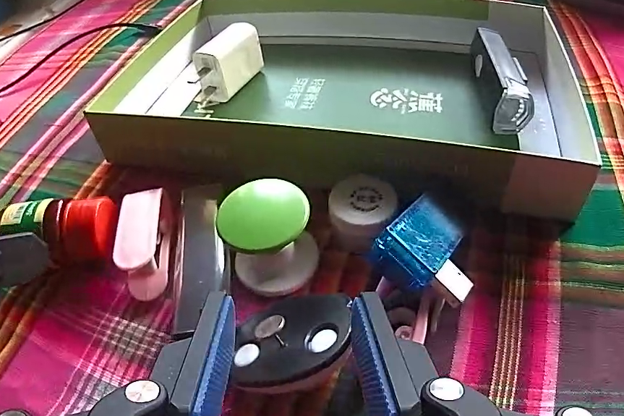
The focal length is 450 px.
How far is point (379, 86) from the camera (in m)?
0.25
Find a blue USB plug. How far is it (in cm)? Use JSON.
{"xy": [415, 248], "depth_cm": 13.6}
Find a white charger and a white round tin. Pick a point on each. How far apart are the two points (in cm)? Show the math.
White charger: pixel (228, 64), depth: about 24.6 cm
White round tin: pixel (362, 201), depth: about 16.9 cm
Offset across the image: about 10.0 cm
Depth offset = 24.6 - 16.9 = 7.7 cm
Distance = sqrt(offset across the image^2 + depth offset^2) = sqrt(10.0^2 + 7.7^2) = 12.6 cm
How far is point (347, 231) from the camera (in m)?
0.17
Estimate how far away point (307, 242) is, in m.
0.18
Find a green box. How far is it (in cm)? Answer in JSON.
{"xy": [343, 158], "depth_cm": 18.0}
